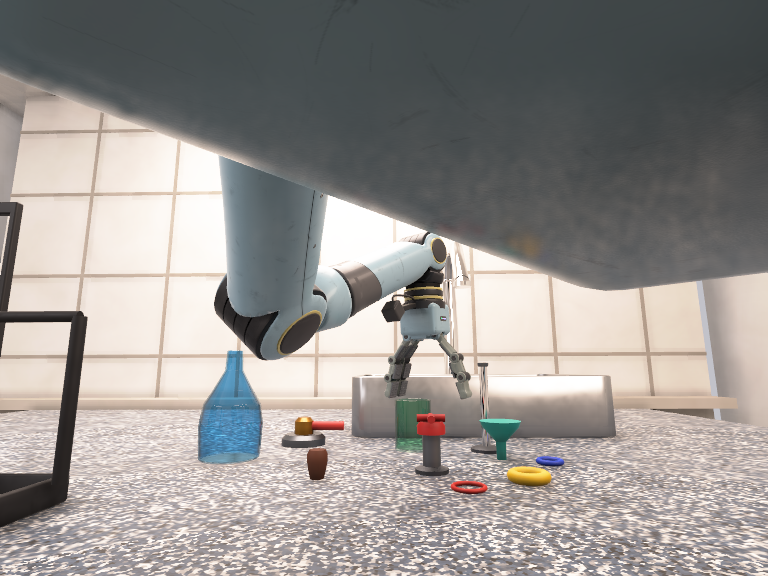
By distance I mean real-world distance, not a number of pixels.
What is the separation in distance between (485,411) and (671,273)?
785mm

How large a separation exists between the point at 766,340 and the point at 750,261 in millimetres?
2286

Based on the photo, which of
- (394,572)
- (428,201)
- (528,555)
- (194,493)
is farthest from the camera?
(194,493)

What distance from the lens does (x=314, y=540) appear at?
40.8 cm

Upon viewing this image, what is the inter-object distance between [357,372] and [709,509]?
1537 mm

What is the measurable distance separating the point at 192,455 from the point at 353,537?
1.729ft

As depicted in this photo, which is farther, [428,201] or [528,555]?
[528,555]

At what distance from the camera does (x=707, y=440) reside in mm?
970

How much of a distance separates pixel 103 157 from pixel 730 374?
10.282 feet

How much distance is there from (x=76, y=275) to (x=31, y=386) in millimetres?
523

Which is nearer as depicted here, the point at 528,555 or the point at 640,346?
the point at 528,555

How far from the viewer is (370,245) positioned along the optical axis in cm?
205.2

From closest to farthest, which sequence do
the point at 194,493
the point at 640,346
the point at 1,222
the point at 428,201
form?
the point at 428,201 < the point at 194,493 < the point at 640,346 < the point at 1,222

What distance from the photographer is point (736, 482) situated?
2.003 feet

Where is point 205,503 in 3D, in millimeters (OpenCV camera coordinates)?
(-211, 255, 524)

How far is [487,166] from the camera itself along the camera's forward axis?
0.063m

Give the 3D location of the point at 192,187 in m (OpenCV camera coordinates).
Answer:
(-0.919, -0.482, 2.126)

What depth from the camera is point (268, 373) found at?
1956mm

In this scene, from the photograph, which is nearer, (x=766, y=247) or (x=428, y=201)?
(x=428, y=201)

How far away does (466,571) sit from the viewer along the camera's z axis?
0.344 metres

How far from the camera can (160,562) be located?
363 millimetres

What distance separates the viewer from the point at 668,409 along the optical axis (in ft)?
6.200

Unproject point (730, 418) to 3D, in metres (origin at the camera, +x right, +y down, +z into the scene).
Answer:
(1.586, 0.597, 2.028)
